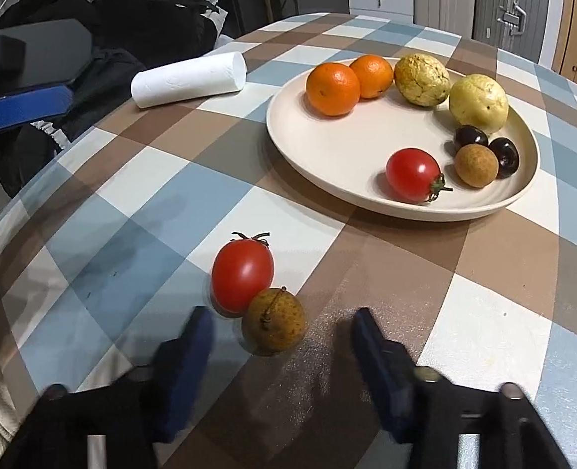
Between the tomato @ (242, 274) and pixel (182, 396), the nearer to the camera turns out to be pixel (182, 396).
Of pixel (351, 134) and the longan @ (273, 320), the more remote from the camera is pixel (351, 134).
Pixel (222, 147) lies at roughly 9.3 inches from the camera.
